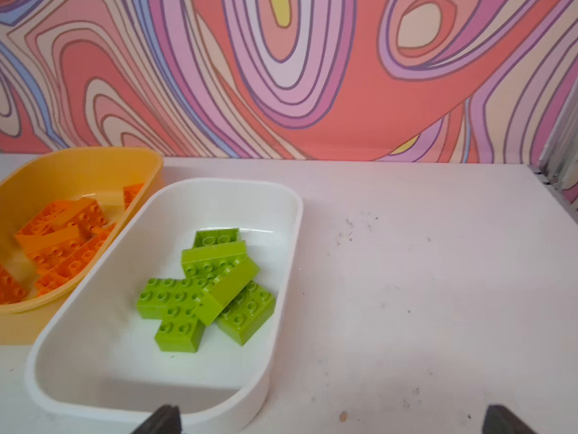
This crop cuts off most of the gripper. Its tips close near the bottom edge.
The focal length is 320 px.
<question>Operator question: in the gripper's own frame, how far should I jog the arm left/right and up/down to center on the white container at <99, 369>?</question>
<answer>Left: 186 mm, then down: 125 mm.</answer>
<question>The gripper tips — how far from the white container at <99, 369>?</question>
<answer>About 262 mm.</answer>
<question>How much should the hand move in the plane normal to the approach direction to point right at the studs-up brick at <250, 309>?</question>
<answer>Left: 67 mm, then down: 100 mm.</answer>
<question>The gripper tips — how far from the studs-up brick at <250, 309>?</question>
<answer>About 213 mm.</answer>
